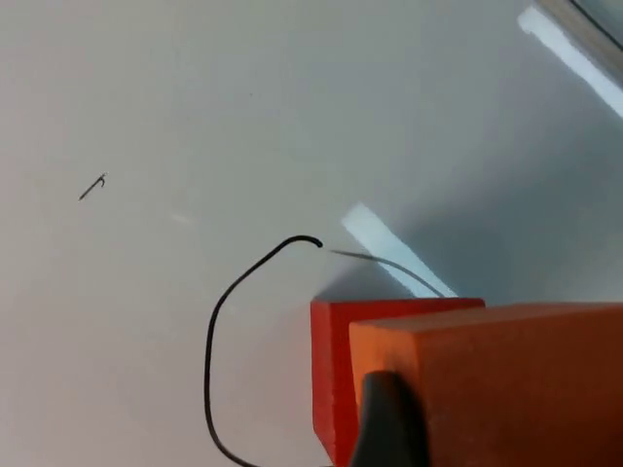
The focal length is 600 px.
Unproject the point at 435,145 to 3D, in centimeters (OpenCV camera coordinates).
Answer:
(5.1, -4.2, 25.2)

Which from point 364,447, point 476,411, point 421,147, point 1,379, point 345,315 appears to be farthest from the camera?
point 421,147

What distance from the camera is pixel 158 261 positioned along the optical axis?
0.766ft

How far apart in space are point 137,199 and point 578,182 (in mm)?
184

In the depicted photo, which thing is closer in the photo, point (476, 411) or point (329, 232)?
point (476, 411)

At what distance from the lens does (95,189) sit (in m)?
0.234

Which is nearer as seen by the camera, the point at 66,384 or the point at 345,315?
the point at 345,315

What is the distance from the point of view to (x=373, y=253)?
24.3cm

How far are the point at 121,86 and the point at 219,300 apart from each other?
0.094m

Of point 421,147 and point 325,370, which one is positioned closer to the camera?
point 325,370

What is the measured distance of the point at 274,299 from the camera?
236 mm

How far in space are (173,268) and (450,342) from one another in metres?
0.146

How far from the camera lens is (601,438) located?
113 millimetres

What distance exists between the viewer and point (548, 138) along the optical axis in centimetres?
25.8

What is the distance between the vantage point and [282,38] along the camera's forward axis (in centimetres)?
24.9

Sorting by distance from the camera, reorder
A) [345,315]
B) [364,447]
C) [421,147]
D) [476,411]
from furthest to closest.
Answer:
[421,147]
[345,315]
[476,411]
[364,447]

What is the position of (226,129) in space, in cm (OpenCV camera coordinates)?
(-3.6, -4.6, 24.2)

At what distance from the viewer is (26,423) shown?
0.731ft

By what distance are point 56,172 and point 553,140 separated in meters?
0.204

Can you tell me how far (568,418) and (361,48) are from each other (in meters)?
0.183

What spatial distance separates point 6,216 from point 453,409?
7.49 inches

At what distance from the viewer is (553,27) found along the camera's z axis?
0.264 metres

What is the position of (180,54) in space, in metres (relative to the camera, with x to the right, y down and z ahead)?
(-0.055, -0.077, 0.244)
